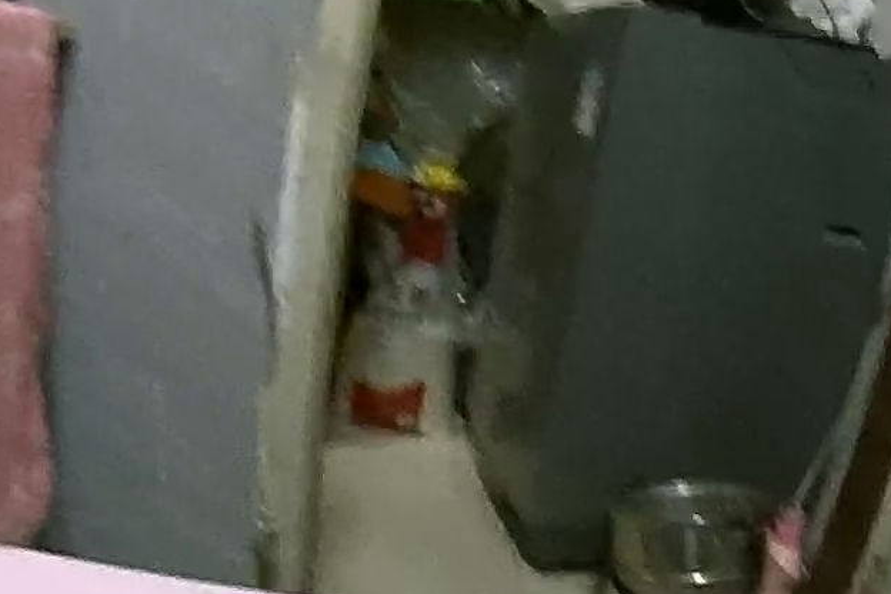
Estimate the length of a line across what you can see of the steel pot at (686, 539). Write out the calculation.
Actual size ≈ 20.6 cm
Edge pixels: (609, 538), (759, 570)
Size in pixels = √((759 - 609)² + (570 - 538)²) = 153 px
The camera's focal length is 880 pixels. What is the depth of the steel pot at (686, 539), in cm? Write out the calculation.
Depth = focal length × actual size / size in pixels = 880 × 20.6 / 153 = 118.5 cm
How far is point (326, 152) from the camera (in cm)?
71.3
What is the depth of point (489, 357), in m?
1.63
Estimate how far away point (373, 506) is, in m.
1.46
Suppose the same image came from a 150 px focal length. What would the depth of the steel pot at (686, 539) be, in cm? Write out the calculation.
Depth = focal length × actual size / size in pixels = 150 × 20.6 / 153 = 20.2 cm
